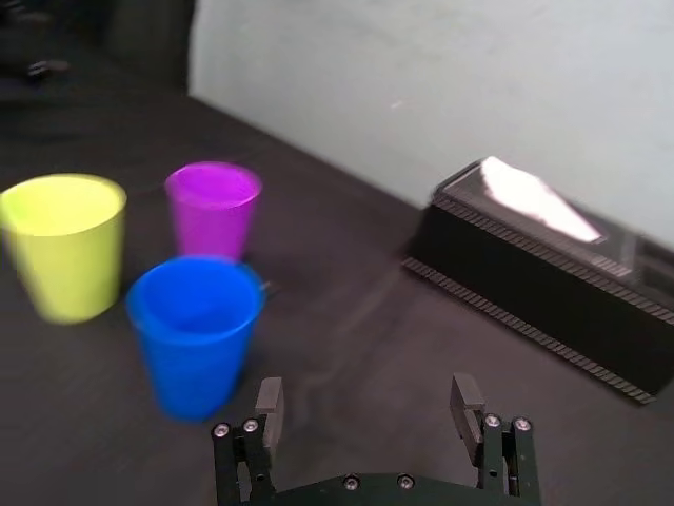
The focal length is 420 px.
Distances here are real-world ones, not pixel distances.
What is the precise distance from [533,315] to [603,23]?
1.546 feet

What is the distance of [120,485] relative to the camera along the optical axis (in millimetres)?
210

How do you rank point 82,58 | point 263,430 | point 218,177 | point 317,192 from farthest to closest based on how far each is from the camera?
1. point 82,58
2. point 317,192
3. point 218,177
4. point 263,430

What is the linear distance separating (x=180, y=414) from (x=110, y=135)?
0.411 metres

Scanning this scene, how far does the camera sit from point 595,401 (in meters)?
0.343

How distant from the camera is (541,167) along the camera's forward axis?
0.682 metres

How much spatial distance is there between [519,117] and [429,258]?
411 millimetres

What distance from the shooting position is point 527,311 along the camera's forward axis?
0.368 metres

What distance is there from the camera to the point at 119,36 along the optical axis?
88.2 centimetres

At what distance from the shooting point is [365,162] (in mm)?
865

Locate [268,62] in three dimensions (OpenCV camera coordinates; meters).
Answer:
(-0.160, -0.431, 0.903)

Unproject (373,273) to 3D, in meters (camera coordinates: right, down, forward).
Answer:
(0.032, 0.014, 0.411)

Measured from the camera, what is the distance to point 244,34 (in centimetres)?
91.0

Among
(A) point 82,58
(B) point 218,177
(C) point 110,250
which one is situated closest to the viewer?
(C) point 110,250

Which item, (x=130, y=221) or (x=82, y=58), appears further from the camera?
(x=82, y=58)

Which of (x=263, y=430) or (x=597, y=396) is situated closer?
(x=263, y=430)

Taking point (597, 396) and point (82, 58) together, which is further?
point (82, 58)

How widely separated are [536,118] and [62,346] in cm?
69.1

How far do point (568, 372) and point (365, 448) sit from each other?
21.2 cm

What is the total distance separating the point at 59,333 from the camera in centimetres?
27.2

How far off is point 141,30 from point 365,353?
3.055 feet

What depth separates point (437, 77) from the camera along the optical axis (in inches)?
28.42

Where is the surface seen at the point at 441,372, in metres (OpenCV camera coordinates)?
(0.079, 0.089, 0.327)
